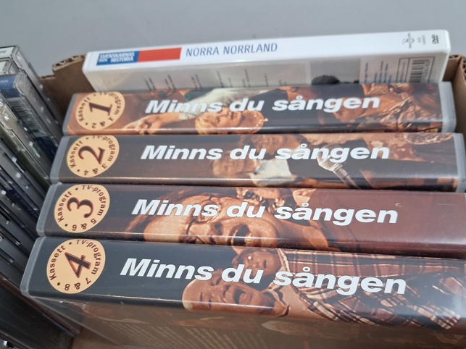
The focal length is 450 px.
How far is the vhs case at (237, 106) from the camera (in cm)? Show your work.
Endpoints: (66, 113), (453, 106)
True size ≈ 24.9 cm
Size in pixels = √((453 - 66)² + (113 - 106)²) = 387 px
Depth = focal length × true size / size in pixels = 450 × 24.9 / 387 = 29.0 cm
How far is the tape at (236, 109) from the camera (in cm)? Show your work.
Endpoints: (67, 111), (454, 106)
True size ≈ 24.9 cm
Size in pixels = √((454 - 67)² + (111 - 106)²) = 387 px
Depth = focal length × true size / size in pixels = 450 × 24.9 / 387 = 29.0 cm
